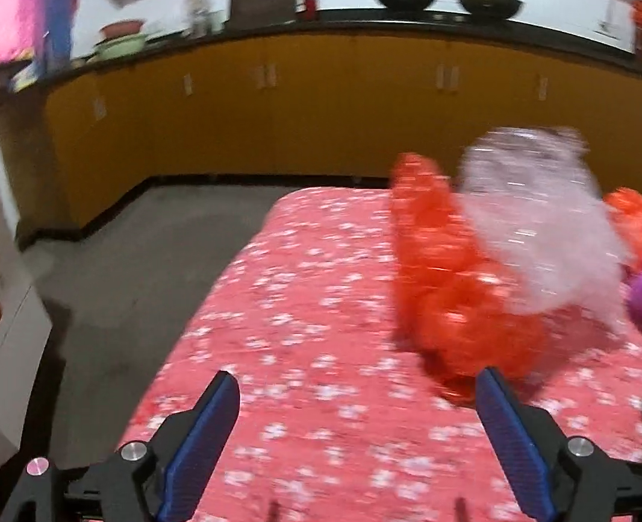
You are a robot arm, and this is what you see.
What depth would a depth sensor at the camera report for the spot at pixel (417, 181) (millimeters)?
225 millimetres
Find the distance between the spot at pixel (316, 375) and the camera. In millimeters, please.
216 millimetres
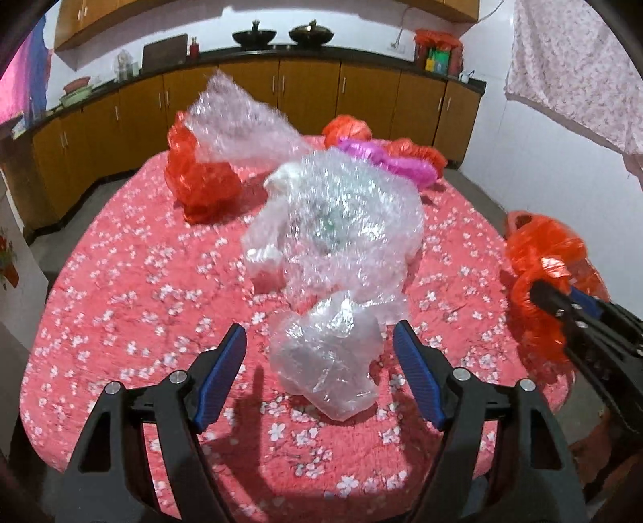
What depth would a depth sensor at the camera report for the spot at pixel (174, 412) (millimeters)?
53 millimetres
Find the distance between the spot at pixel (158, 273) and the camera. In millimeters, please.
180 millimetres
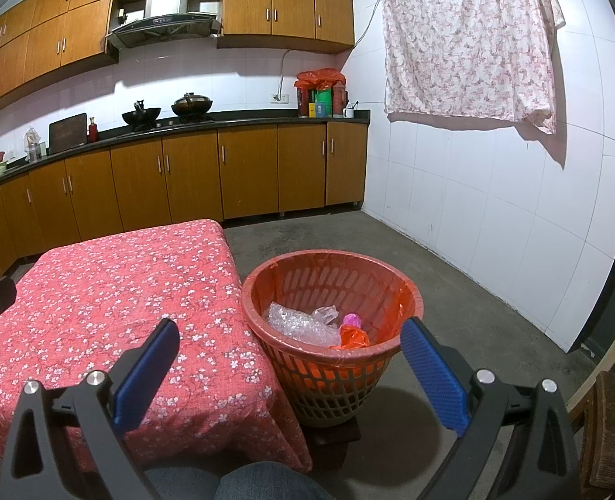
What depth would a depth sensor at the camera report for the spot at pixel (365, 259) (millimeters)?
500 millimetres
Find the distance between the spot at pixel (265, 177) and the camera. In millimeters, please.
1818 millimetres
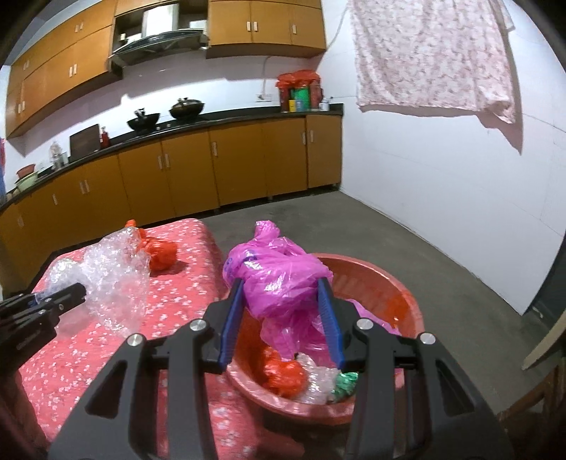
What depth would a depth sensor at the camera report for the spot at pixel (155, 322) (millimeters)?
251 millimetres
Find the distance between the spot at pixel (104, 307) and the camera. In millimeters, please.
116 millimetres
